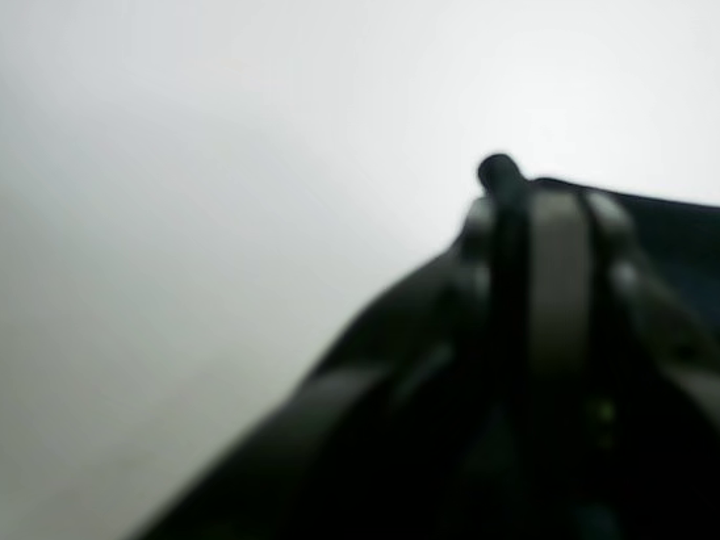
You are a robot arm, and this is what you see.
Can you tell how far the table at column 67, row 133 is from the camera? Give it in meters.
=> Approximately 0.193 m.
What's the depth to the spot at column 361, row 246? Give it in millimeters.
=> Approximately 179 mm.
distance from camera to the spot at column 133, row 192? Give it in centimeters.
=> Approximately 18.8 cm.
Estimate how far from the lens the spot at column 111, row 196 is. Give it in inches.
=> Approximately 7.4 in.
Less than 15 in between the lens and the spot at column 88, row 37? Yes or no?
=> Yes.
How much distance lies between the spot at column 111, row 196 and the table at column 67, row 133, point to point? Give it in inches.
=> Approximately 0.8 in.
